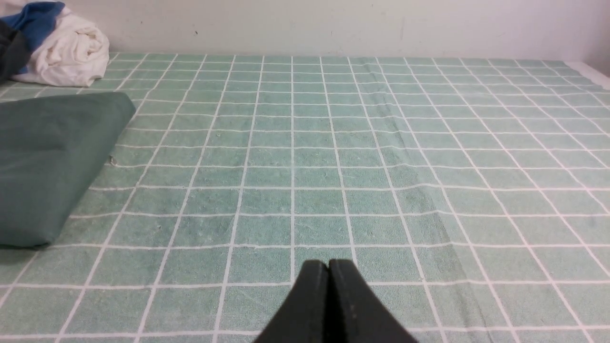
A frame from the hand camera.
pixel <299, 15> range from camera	0.712 m
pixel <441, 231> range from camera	0.368 m
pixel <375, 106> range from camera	0.583 m
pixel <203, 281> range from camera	0.311 m
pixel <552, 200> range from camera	0.414 m
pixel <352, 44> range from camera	0.750 m
